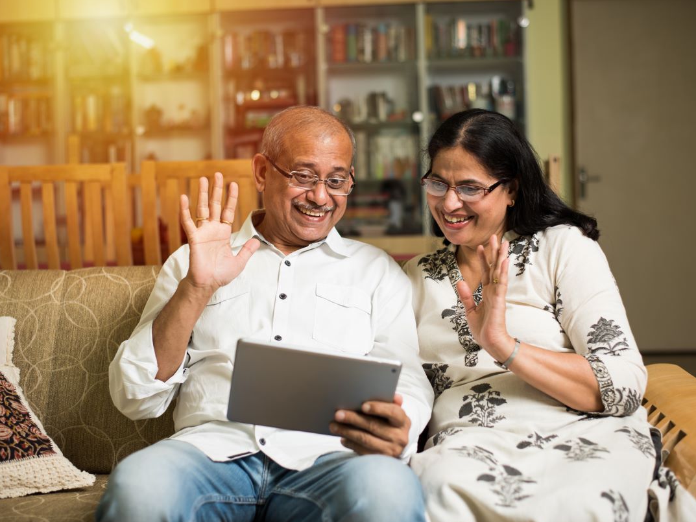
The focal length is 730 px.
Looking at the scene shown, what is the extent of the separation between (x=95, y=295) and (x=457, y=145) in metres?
0.96

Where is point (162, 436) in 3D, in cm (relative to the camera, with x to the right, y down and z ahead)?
(-43, 41, 168)

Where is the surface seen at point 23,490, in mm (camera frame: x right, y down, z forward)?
(-656, 465, 1465)

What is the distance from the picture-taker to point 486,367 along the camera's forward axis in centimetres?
153

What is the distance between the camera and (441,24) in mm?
4505

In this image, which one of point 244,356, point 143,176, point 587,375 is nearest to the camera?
point 244,356

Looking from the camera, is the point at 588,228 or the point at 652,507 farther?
the point at 588,228

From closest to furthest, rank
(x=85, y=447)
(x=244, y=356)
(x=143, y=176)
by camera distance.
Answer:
(x=244, y=356) → (x=85, y=447) → (x=143, y=176)

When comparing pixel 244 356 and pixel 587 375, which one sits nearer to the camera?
pixel 244 356

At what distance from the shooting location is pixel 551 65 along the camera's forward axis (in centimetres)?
450

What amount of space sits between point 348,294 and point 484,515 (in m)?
0.57

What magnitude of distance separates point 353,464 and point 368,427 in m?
0.07

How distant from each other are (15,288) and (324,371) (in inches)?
40.7

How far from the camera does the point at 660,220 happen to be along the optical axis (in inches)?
187

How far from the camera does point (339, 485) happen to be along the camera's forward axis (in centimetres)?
125

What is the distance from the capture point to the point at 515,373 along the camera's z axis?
140 cm

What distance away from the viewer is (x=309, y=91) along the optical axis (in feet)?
15.0

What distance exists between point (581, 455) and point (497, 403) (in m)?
0.22

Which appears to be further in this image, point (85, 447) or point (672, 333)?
point (672, 333)

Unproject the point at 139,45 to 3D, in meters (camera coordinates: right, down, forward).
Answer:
(-1.34, -1.38, 4.65)

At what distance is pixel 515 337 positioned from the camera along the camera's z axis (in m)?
1.52

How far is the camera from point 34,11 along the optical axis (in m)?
4.60

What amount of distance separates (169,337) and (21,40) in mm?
4034
